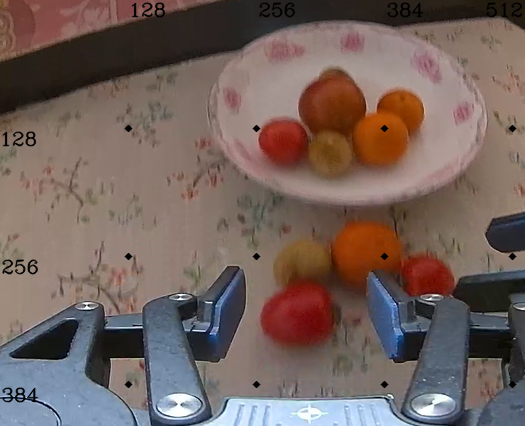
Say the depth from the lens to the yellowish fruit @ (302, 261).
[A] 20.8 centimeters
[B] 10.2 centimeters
A
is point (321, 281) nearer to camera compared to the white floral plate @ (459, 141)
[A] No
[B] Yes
B
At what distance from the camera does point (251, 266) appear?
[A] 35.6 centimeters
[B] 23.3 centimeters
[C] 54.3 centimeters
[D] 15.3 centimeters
B
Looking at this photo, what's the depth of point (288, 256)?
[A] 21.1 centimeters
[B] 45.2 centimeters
A
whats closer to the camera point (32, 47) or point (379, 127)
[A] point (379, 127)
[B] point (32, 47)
A
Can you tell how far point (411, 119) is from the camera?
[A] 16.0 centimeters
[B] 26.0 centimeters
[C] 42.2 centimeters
B
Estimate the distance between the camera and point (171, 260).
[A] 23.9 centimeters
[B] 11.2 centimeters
A
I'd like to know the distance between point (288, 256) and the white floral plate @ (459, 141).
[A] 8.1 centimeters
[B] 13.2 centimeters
B
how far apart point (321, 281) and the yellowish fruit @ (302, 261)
1.4 centimeters
